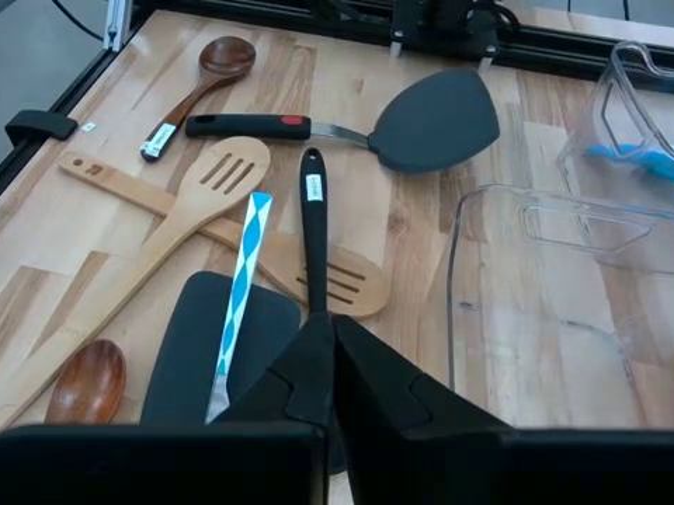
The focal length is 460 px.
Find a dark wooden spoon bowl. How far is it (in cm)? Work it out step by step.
Pixel: (89, 387)
Opposite edges: (61, 376), (121, 396)
Apparent span = sqrt((121 - 61)**2 + (396 - 376)**2) = 63 px
Physical span ~ 3.9 cm
Distance = focal length * physical span / apparent span = 460 * 3.9 / 63 = 28.5 cm
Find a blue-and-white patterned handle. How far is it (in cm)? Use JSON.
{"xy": [261, 201], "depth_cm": 30.1}
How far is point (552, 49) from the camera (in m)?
0.56
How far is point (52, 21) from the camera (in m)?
2.20
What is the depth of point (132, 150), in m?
0.42
